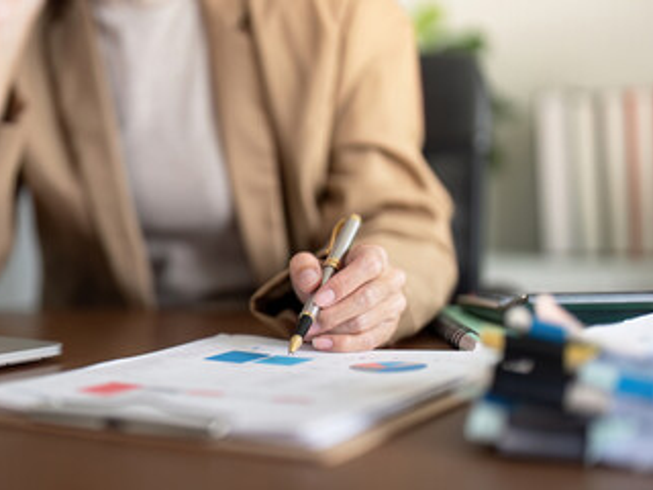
[request] What's the depth of the clipboard at pixel (237, 397) in this frame?
[reply] Approx. 1.04 metres.
[request] Taking depth into account, what's the distance between the pen at pixel (327, 272) and the surface at (300, 127)?
[reply] Approx. 0.46 metres.
[request] Report the depth value at the office chair at pixel (460, 150).
[reply] Approx. 1.96 metres.
[request] Kindly provide the distance between the clipboard at pixel (237, 397) and the surface at (364, 78).
[reply] Approx. 0.75 metres.
[request] Distance of the pen at pixel (327, 272) from the lens?
[reply] Approx. 1.28 metres.
[request] Depth of the surface at (258, 201) from the viewer?
[reply] Approx. 1.75 metres.
[request] is the surface at (300, 127) closer than 0.8 metres to the camera
[reply] No.
